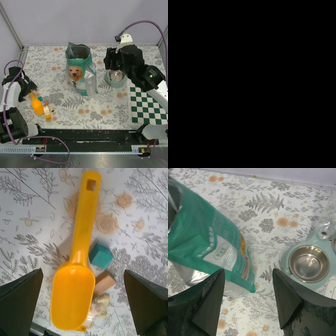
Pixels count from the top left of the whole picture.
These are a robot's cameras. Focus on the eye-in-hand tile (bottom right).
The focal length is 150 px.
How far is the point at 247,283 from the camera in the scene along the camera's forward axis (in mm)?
403

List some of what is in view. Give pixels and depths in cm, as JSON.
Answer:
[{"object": "bag", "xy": [204, 243], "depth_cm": 21.7}, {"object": "teal double-bowl feeder", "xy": [328, 247], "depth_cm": 46.8}]

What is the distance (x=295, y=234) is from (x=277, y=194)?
0.191m

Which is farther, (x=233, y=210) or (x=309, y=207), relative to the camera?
(x=233, y=210)

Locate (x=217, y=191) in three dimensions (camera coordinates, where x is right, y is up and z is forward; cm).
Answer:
(-15.2, 26.8, 66.5)

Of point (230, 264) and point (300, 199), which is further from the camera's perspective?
point (300, 199)

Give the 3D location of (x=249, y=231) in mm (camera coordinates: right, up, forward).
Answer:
(-9, 78, 579)

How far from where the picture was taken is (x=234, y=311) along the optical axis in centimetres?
49.0

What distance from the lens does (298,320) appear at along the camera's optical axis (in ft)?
0.235

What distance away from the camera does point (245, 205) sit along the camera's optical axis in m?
0.621

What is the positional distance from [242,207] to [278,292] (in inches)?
21.59

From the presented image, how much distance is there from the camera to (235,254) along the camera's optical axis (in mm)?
297

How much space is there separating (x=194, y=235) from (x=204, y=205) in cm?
6.2

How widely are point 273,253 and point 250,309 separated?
8.08 inches

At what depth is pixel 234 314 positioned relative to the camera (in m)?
0.486

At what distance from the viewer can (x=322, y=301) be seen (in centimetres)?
7.0

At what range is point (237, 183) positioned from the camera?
0.666 meters

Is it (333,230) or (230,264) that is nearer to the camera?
(230,264)
